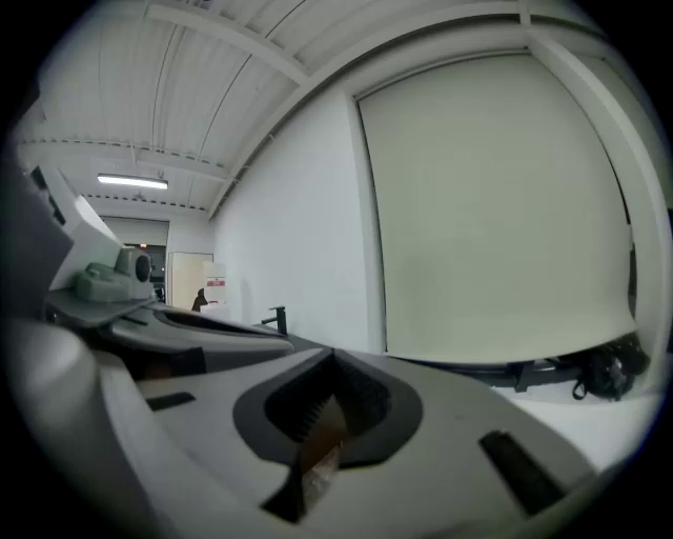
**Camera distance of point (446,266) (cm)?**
62.2 centimeters.

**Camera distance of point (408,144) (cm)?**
70.2 centimeters.

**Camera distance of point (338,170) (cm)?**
80.5 centimeters.

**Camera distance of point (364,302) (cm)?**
70.0 centimeters.

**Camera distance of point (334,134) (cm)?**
82.3 centimeters.

